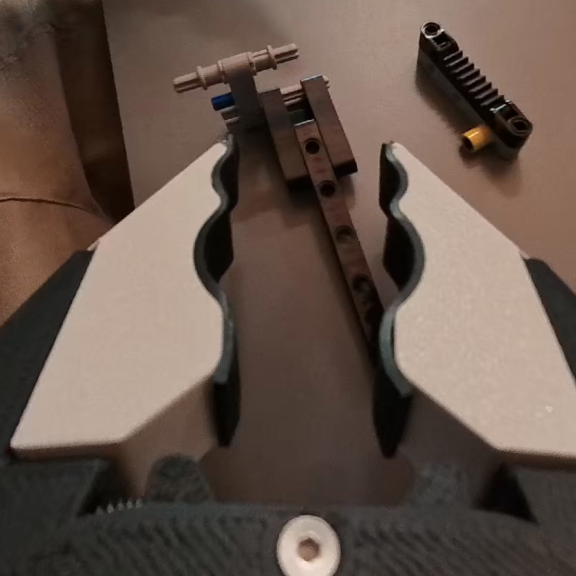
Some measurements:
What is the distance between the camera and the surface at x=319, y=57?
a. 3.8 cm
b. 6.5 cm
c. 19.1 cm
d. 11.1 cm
c.
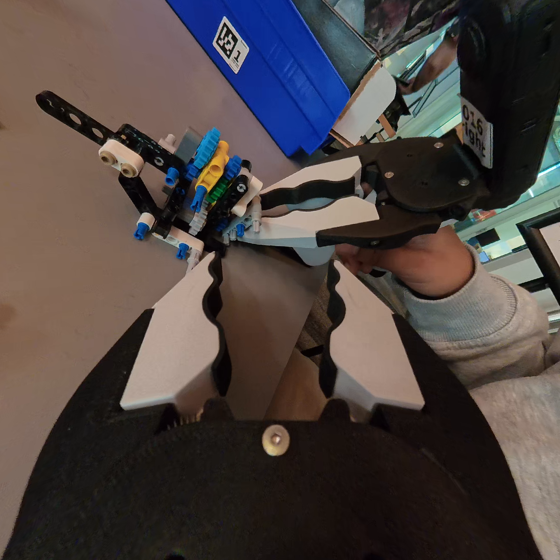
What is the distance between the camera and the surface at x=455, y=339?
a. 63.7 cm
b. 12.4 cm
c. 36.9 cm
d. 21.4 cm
d.
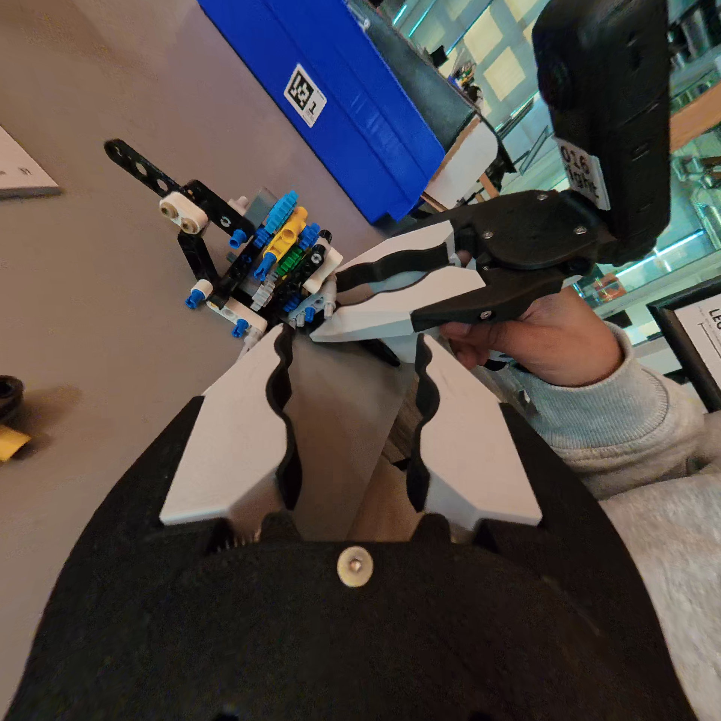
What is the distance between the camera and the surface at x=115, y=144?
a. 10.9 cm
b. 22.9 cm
a.
